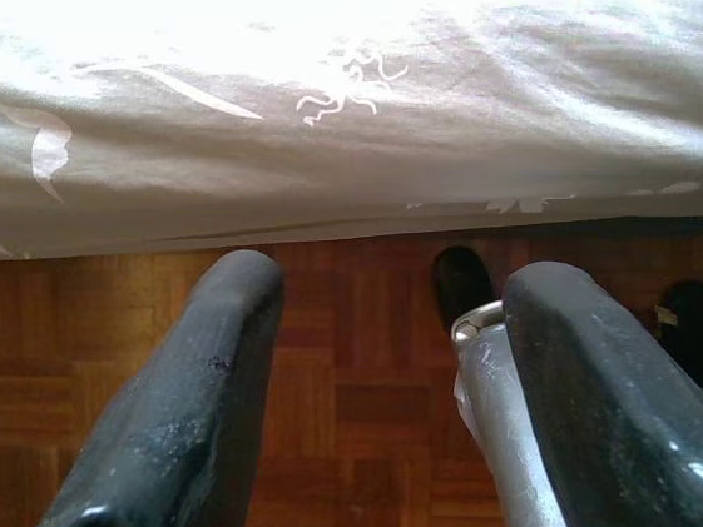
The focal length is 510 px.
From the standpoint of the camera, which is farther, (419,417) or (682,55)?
(419,417)

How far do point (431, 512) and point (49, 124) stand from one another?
27.57 inches

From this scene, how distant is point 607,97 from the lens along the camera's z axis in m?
0.210

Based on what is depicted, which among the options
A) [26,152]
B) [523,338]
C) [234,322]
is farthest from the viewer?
[26,152]

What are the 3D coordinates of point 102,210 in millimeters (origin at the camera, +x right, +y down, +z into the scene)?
(-133, -28, 269)

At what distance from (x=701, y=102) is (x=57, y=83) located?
0.933 feet

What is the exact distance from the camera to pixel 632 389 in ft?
0.200

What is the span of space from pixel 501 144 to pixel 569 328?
0.168 metres

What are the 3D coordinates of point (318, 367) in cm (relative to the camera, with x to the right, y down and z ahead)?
(-4.8, 15.0, 73.4)

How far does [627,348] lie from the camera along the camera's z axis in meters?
0.066

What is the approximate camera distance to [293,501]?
2.505 feet

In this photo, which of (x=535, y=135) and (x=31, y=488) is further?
(x=31, y=488)

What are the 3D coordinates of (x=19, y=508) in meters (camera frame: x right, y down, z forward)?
(-0.537, 0.397, 0.825)

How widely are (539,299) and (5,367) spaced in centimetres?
93.2

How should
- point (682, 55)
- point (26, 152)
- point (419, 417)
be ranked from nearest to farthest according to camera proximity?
point (682, 55) → point (26, 152) → point (419, 417)

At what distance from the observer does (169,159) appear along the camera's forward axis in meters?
0.245

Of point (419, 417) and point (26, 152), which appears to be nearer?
point (26, 152)

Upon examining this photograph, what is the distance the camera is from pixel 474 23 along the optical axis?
0.211 metres

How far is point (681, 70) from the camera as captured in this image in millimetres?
200

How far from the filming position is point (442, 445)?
717 millimetres

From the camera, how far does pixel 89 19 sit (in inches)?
9.16

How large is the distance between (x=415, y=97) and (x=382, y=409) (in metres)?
0.579

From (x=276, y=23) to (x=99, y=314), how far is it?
66.9 cm
